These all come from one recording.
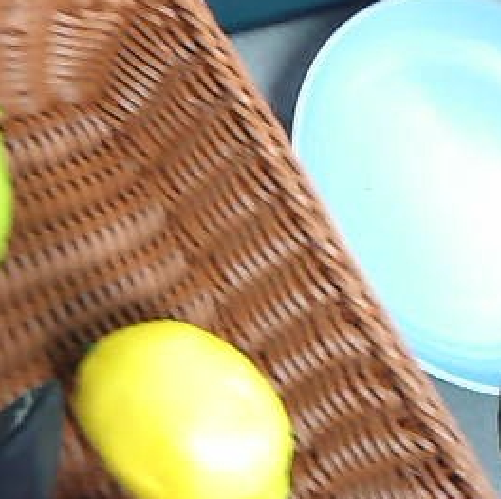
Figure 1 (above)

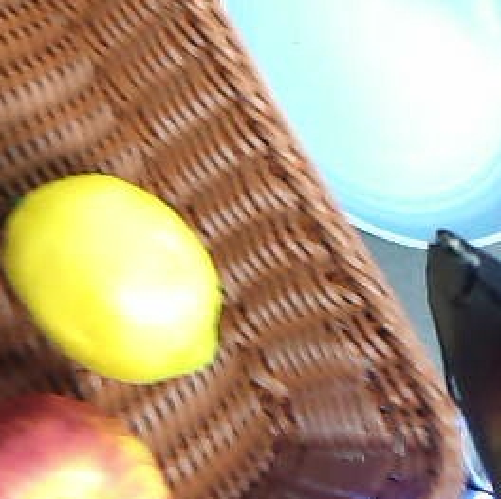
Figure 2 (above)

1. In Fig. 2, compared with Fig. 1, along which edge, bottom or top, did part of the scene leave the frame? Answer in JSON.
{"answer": "top"}
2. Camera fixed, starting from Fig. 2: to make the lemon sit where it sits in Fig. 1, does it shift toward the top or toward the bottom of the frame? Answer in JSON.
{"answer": "toward the bottom"}
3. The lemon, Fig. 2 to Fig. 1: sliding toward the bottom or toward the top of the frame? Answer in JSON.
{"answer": "toward the bottom"}
